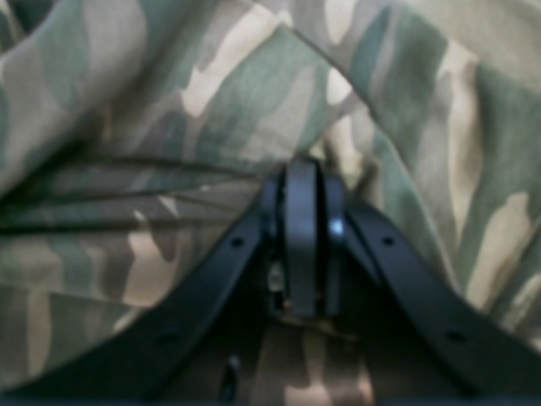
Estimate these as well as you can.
<question>distance camera the surface at (240, 149)
a: 0.11 meters b: 0.07 meters c: 0.05 meters d: 0.16 meters</question>
<answer>a</answer>
<question>Give me the range from the camera to the surface at (121, 118).
a: 0.12 meters b: 0.18 meters</question>
<answer>a</answer>
<question>What's the camera's distance to the surface at (190, 179)?
a: 0.12 meters b: 0.19 meters</question>
<answer>a</answer>
